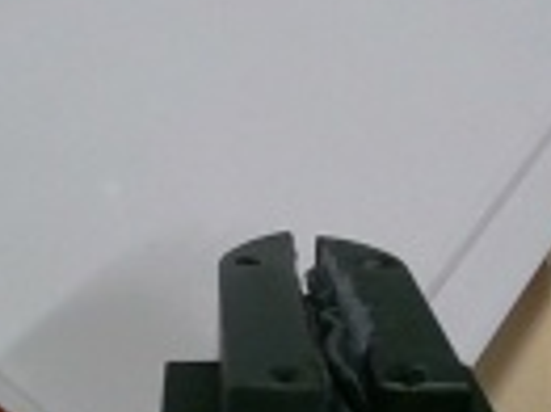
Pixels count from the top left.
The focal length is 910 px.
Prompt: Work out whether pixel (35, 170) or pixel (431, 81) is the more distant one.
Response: pixel (431, 81)

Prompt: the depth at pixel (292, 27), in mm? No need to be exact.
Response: approximately 150 millimeters

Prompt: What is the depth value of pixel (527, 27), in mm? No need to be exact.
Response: approximately 166 millimeters

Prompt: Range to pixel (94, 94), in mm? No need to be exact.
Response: approximately 131 millimeters

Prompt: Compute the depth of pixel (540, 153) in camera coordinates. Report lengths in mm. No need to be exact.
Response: approximately 146 millimeters

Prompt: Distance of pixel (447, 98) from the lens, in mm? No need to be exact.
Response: approximately 150 millimeters

